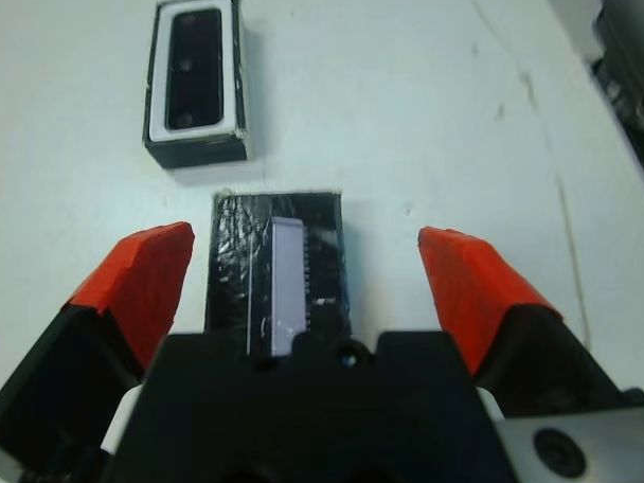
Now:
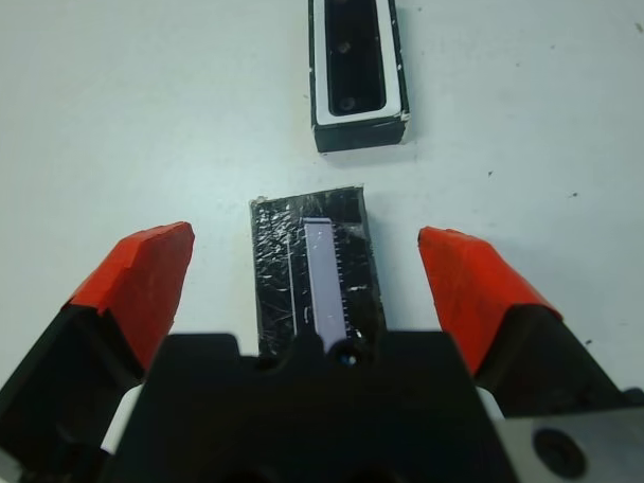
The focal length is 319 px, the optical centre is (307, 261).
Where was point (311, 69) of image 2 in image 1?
[149, 86]
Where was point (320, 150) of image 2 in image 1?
[165, 168]
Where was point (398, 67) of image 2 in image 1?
[237, 85]
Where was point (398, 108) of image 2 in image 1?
[234, 126]
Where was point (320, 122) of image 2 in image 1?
[153, 138]
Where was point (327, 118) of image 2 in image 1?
[161, 134]
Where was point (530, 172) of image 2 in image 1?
[368, 187]
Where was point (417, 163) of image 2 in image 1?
[266, 181]
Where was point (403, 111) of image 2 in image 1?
[238, 129]
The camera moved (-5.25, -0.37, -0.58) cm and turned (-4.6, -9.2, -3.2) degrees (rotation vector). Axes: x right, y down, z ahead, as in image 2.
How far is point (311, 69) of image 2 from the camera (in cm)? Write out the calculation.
In image 1: (149, 86)
Lens distortion: small
With the camera's turn undone = (149, 86) rotated by (4.6, 9.2, 3.2) degrees = (213, 56)
Parallax in x = 213 - 311 = -98 px
Pixels from centre = 213 - 307 = -94 px
Depth = (focal length * move right - pixels from centre * move ahead) / parallax = (319 * (-5.25) - (-94) * (-0.58)) / (-98) = (-1674.75 - 54.52) / (-98) = -1729.27 / (-98) = 17.6 cm
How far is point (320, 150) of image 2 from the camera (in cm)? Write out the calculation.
In image 1: (165, 168)
Lens distortion: small
With the camera's turn undone = (165, 168) rotated by (4.6, 9.2, 3.2) degrees = (226, 139)
Parallax in x = 226 - 320 = -94 px
Pixels from centre = 226 - 307 = -81 px
Depth = (focal length * move right - pixels from centre * move ahead) / parallax = (319 * (-5.25) - (-81) * (-0.58)) / (-94) = (-1674.75 - 46.98) / (-94) = -1721.73 / (-94) = 18.3 cm
